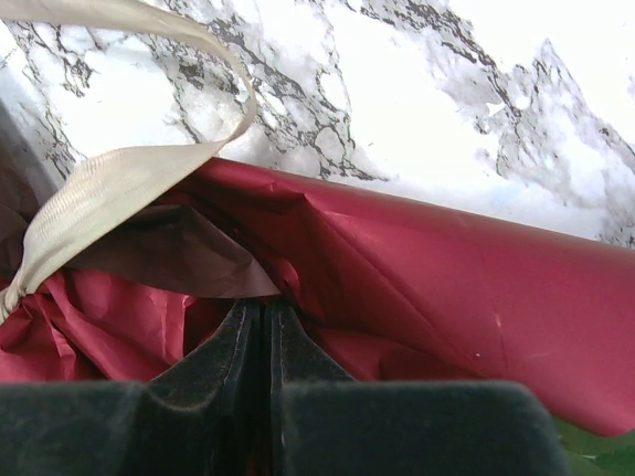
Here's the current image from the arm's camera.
From the hand's current position, the beige ribbon is to the left.
